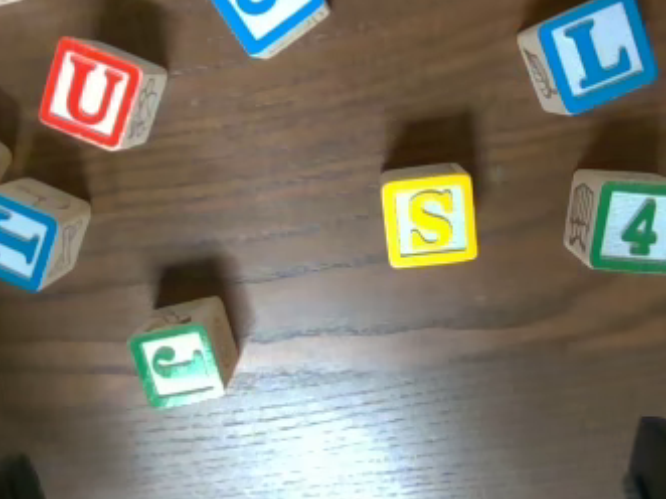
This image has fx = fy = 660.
Cutting away the image from the bottom up, is the red-faced cube at (x=103, y=93) gone before the yellow cube at (x=429, y=212)? No
If the gripper were directly over the red-faced cube at (x=103, y=93) but should be over the yellow cube at (x=429, y=212), which way should it shift to correct the error, right or left? Right
Of two statements, 'the green-faced cube at (x=630, y=206) is left of the centre' and 'the green-faced cube at (x=630, y=206) is right of the centre', which is true, the first or the second? The second
If a crop box centered on the red-faced cube at (x=103, y=93) were slid until it was centered on the green-faced cube at (x=630, y=206), would it slide right or left? Right
